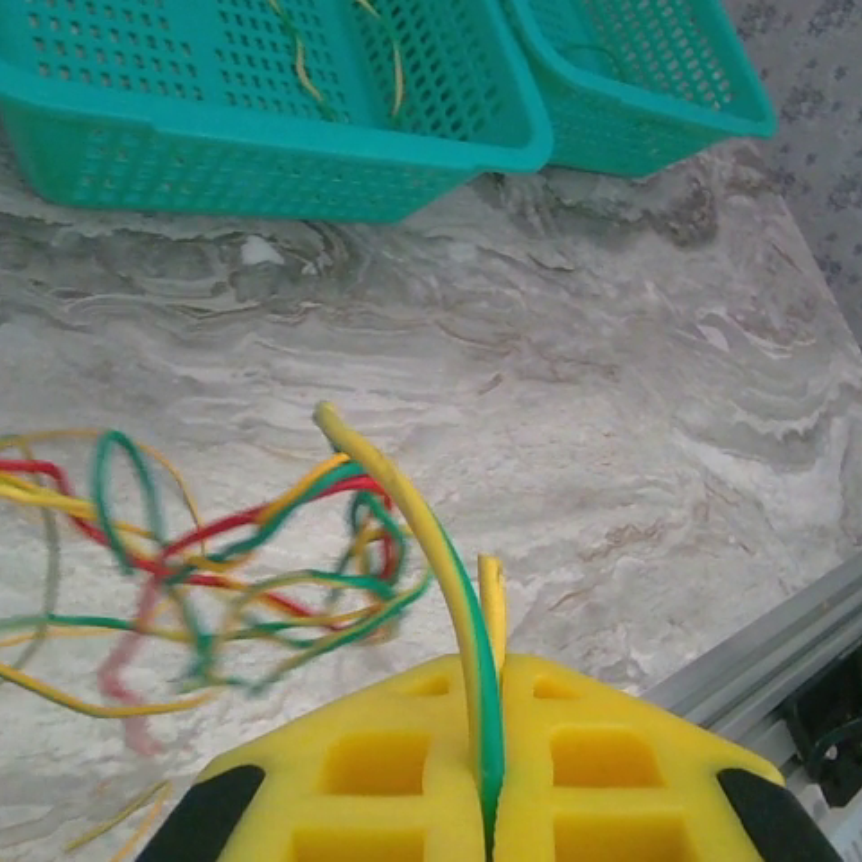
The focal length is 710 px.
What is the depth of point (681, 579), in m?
0.45
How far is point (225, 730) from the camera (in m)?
0.28
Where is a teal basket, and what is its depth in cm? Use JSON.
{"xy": [140, 103], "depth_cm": 23.8}
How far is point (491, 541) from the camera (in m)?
0.38
